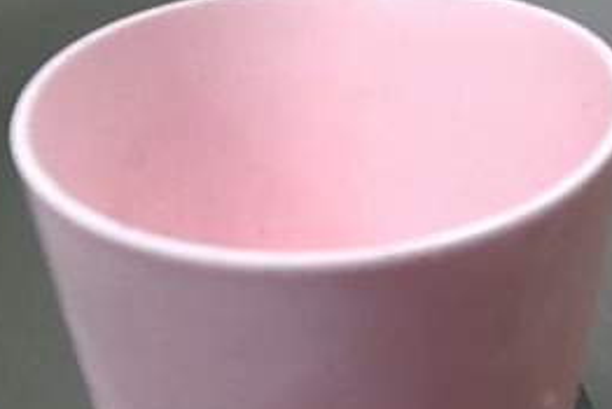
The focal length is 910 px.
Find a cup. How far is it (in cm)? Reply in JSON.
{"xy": [323, 202], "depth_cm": 15.0}
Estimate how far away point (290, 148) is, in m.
0.146
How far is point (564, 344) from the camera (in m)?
0.101
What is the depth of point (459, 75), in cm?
14.0
